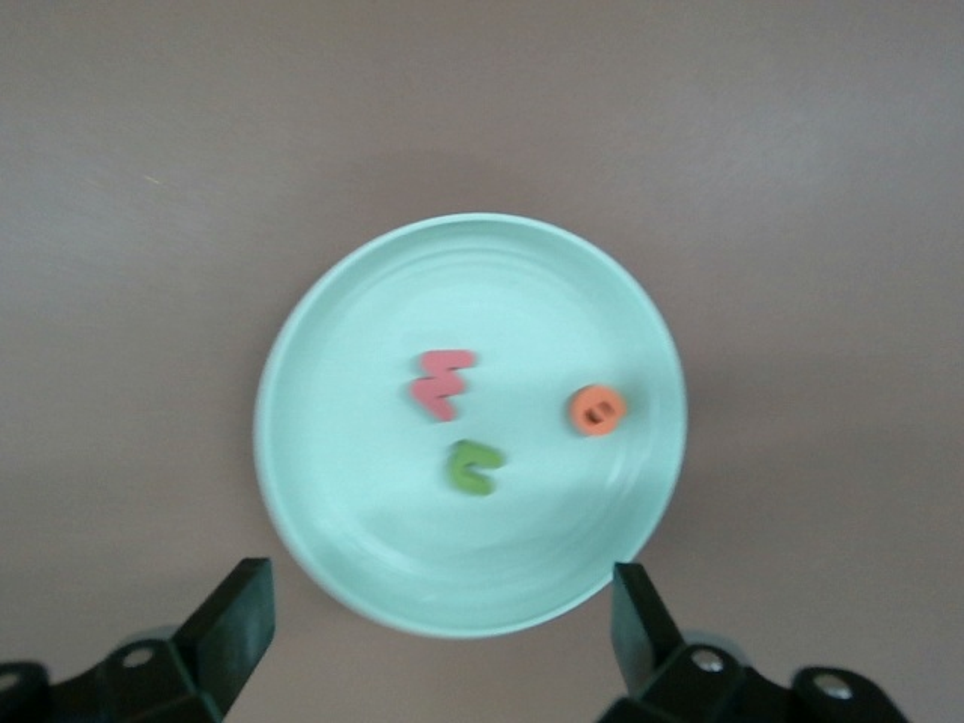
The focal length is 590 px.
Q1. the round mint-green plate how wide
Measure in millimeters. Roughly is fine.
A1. Probably around 201 millimetres.

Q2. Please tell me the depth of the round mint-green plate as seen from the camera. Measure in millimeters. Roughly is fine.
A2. It's about 280 millimetres away.

